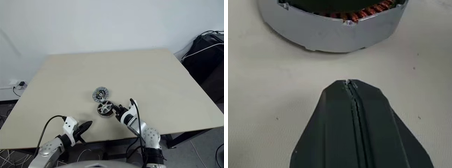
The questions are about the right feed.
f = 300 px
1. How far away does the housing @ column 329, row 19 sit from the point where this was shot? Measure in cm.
14.7cm
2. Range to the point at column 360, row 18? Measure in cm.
15.8cm
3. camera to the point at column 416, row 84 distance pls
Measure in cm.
16.3cm
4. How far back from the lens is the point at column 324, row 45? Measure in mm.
161mm
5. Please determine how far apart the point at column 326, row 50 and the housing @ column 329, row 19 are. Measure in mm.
22mm
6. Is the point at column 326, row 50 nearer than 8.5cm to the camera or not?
Nope
